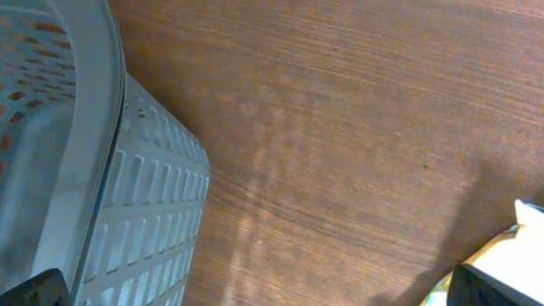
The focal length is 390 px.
From the tips of the fingers, how far forward along the approach axis is the grey perforated plastic basket seen at 44,170 (cm)? 30.9 cm
How big is the sideways gap from the hand to the grey perforated plastic basket seen at 44,170, and which way (cm)? left by 24.6 cm
